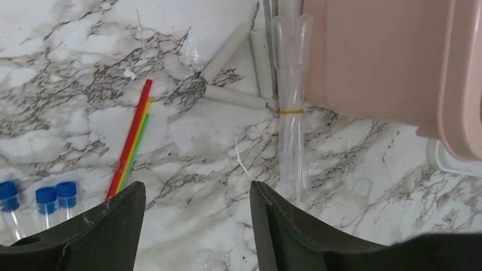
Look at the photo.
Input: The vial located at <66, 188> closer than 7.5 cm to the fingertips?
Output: no
